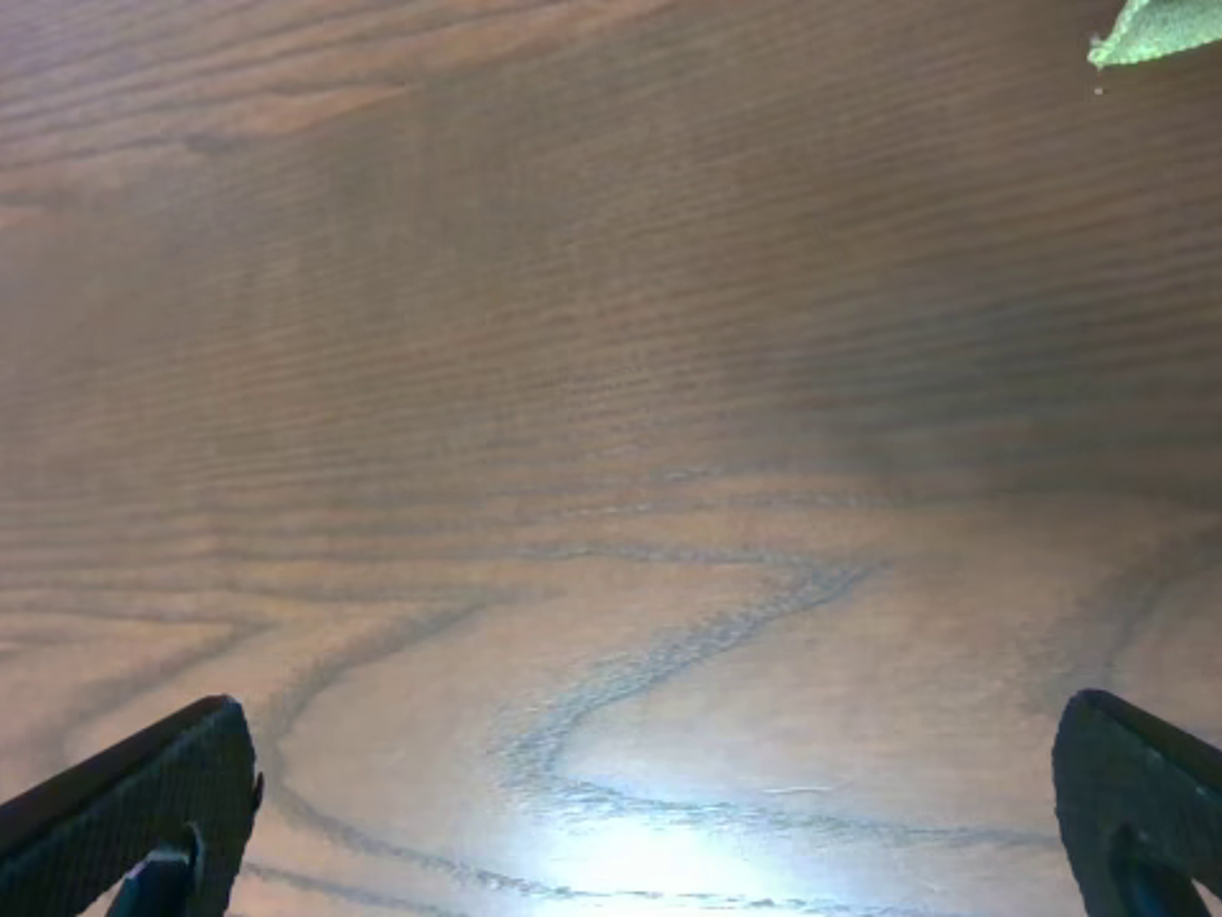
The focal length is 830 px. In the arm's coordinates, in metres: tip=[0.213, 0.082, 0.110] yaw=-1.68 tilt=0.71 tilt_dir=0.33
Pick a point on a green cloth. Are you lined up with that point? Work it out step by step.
Green cloth: at (1139, 39)
Where the gripper would land if lowered straight down: (810, 689)
Error right in the image ≈ 0.087 m
Error up in the image ≈ 0.156 m
Image right, in the arm's axes = (cos(yaw), sin(yaw)) = (cos(-1.68), sin(-1.68)) = (-0.109, -0.994)
Image up, in the arm's axes = (-sin(yaw), cos(yaw)) = (0.994, -0.109)
Move = error right · image right + error up · image up = 0.087 · (-0.109, -0.994) + 0.156 · (0.994, -0.109) = (0.146, -0.103) m
Target = tip + move = (0.213, 0.082) + (0.146, -0.103) = (0.359, -0.021) m
Distance to move = √(0.146² + (-0.103)²) = 0.179 m
Lined up (within 0.02 m)? 0.179 ≥ 0.02, so no
